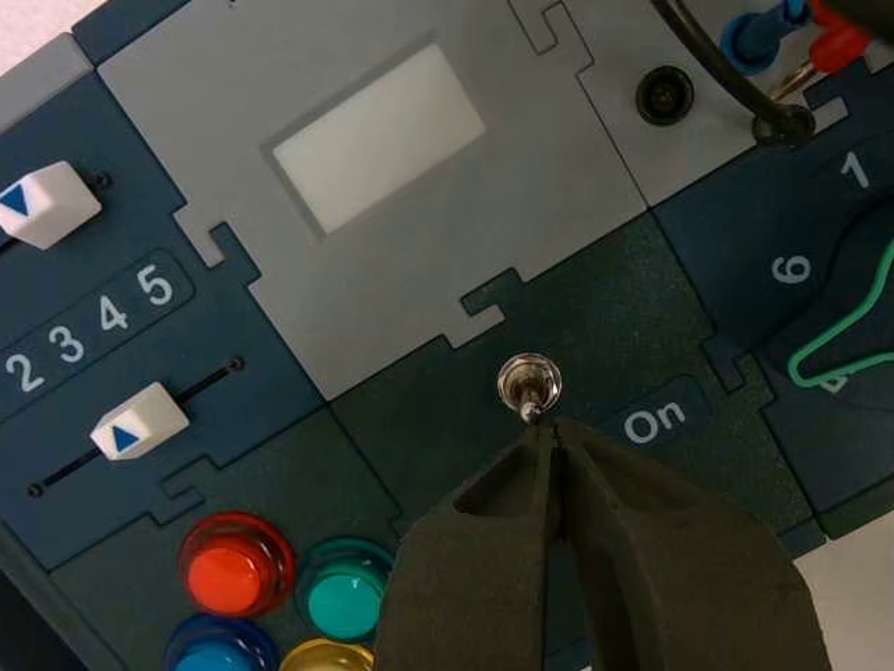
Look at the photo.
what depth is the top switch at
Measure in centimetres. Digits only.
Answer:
16.1
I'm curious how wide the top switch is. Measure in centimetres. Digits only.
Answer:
1.8
